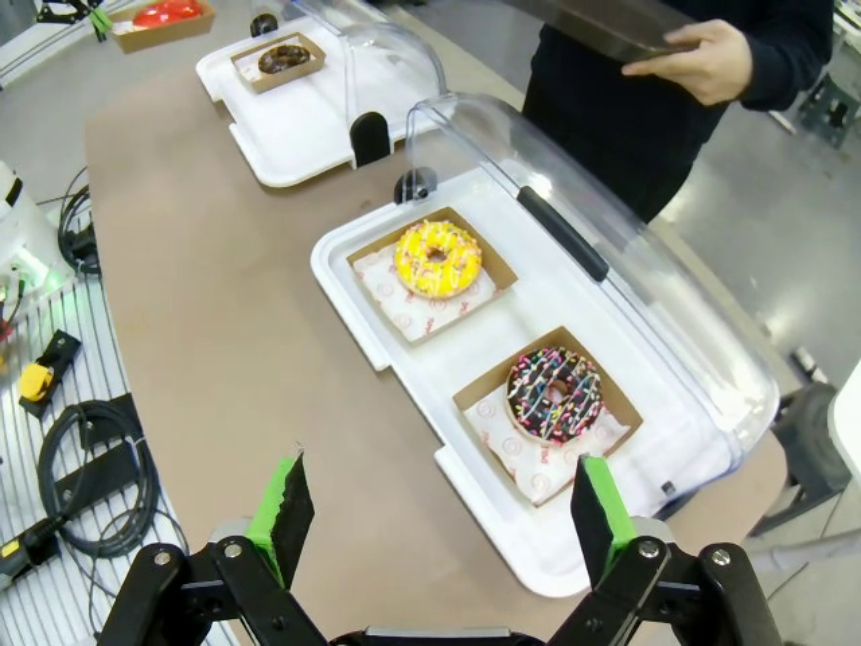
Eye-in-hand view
<question>Do you know how wide the yellow donut at (437, 256) is?
A) 6.2 cm
B) 9.4 cm</question>
<answer>B</answer>
<question>checking depth order, the dark sprinkled donut at (283, 57) or the yellow donut at (437, 256) nearer the camera?
A) the yellow donut
B) the dark sprinkled donut</question>
<answer>A</answer>
